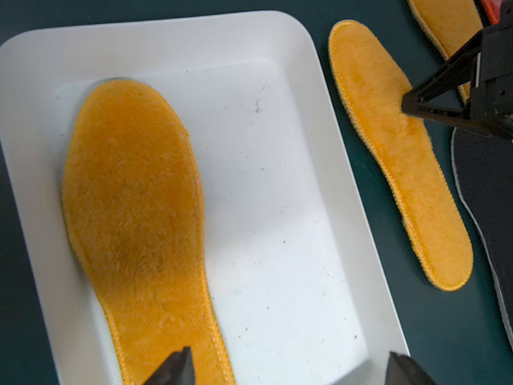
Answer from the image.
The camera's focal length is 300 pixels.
- Would tapping the orange-yellow insole at (372,81) from the right move it closer to the middle of the image?
- yes
- With only the camera's flash as light, would the orange plush insole at (131,191) receive less flash light than the black insole at (492,185)?
- no
- If the wrist rolled 180 degrees so the camera is upside down, would the black insole at (492,185) show up to the left or right of the orange-yellow insole at (372,81)?
- left
- If the black insole at (492,185) and the orange plush insole at (131,191) swapped places, would the black insole at (492,185) end up farther left in the picture?
- yes
- If the photo were a map with north at the top, would the orange-yellow insole at (372,81) be north of the orange plush insole at (131,191)?
- yes
